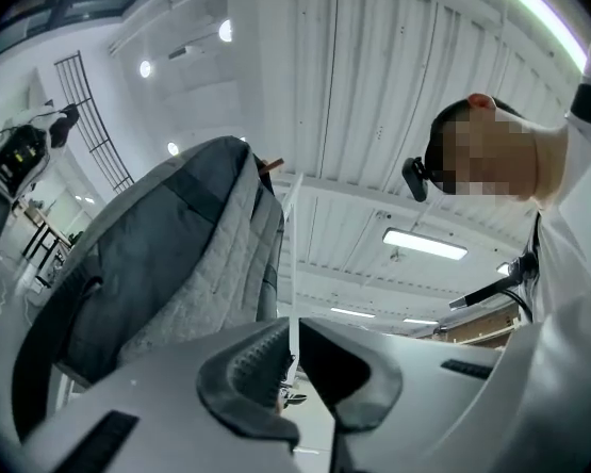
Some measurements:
Question: What's the range from the camera to the point at [304, 256]?
Answer: about 2.86 m

Question: What is the distance between the camera and the point at [311, 216]?
Answer: about 2.11 m

Question: How far back from the lens is the point at [337, 227]?
Answer: about 2.14 m

Question: For my depth test, please say which of the point at [353, 125] and the point at [397, 193] is the farther object.
Answer: the point at [397, 193]

Question: The point at [215, 158] vs the point at [396, 280], which is nearer the lens?
Answer: the point at [215, 158]

